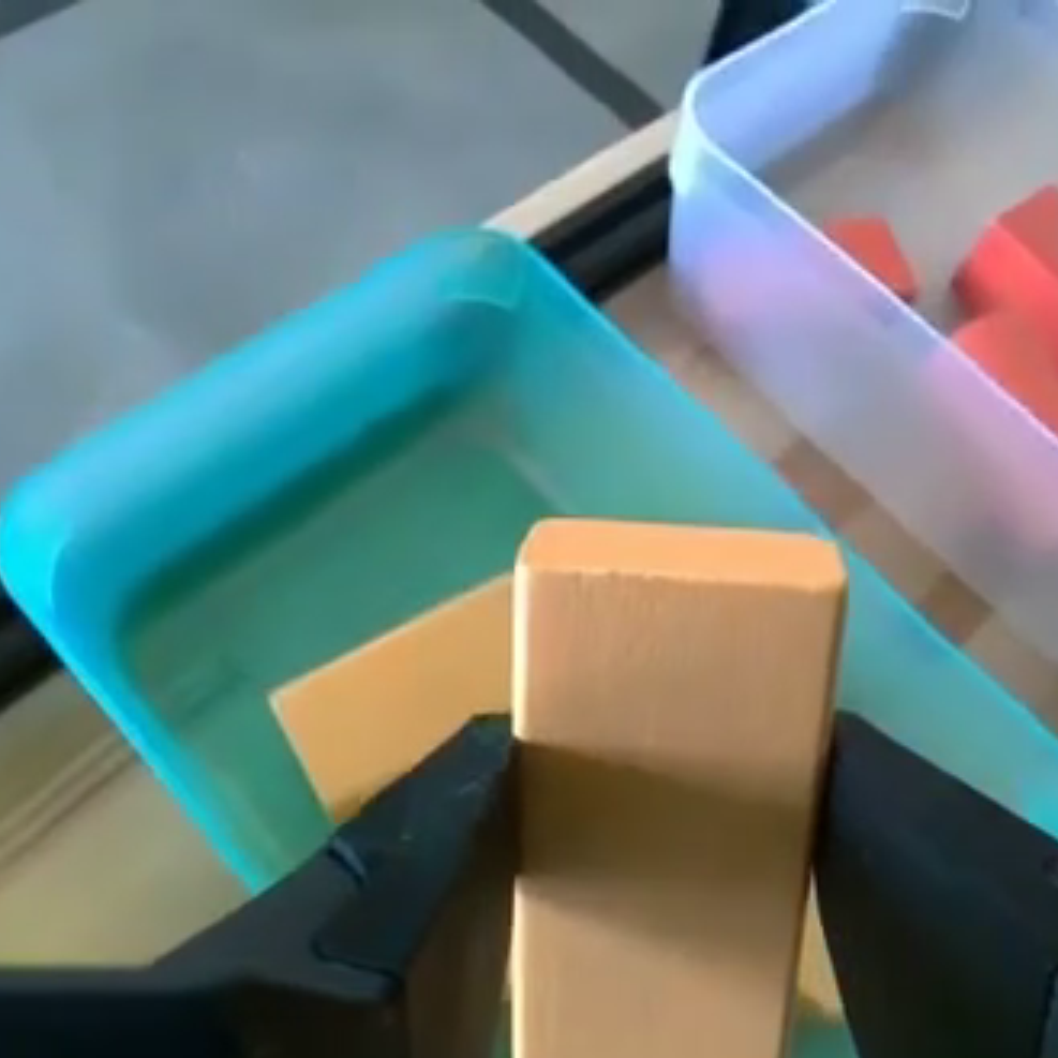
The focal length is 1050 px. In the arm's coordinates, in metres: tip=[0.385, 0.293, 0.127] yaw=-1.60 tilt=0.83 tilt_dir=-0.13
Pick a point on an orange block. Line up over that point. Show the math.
Orange block: pixel (670, 818)
Spot straight below the gripper: (669, 769)
Error right in the image ≈ -0.003 m
Error up in the image ≈ -0.008 m
Image right, in the arm's axes = (cos(yaw), sin(yaw)) = (cos(-1.60), sin(-1.60)) = (-0.029, -1.000)
Image up, in the arm's axes = (-sin(yaw), cos(yaw)) = (1.000, -0.029)
Move = error right * image right + error up * image up = -0.003 * (-0.029, -1.000) + (-0.008) * (1.000, -0.029) = (-0.008, 0.003) m
Goal = tip + move = (0.385, 0.293) + (-0.008, 0.003) = (0.377, 0.296) m
Distance to move = sqrt((-0.008)^2 + 0.003^2) = 0.009 m
Lined up before moving (within 0.02 m)? 0.009 < 0.02, so yes
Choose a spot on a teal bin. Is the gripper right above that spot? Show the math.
Teal bin: pixel (210, 529)
Spot straight below the gripper: (669, 769)
Error right in the image ≈ -0.084 m
Error up in the image ≈ 0.090 m
Image right, in the arm's axes = (cos(yaw), sin(yaw)) = (cos(-1.60), sin(-1.60)) = (-0.029, -1.000)
Image up, in the arm's axes = (-sin(yaw), cos(yaw)) = (1.000, -0.029)
Move = error right * image right + error up * image up = -0.084 * (-0.029, -1.000) + 0.090 * (1.000, -0.029) = (0.092, 0.081) m
Goal = tip + move = (0.385, 0.293) + (0.092, 0.081) = (0.477, 0.374) m
Distance to move = sqrt(0.092^2 + 0.081^2) = 0.123 m
Lined up (within 0.02 m)? 0.123 >= 0.02, so no
